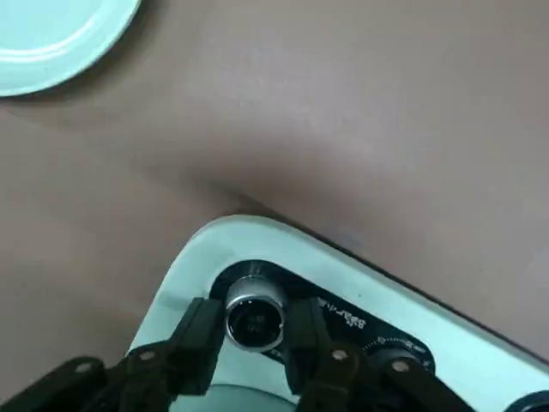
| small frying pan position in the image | not in frame |
| the small round knob located at (255, 305) to pixel (518, 163) straight line | 19 cm |
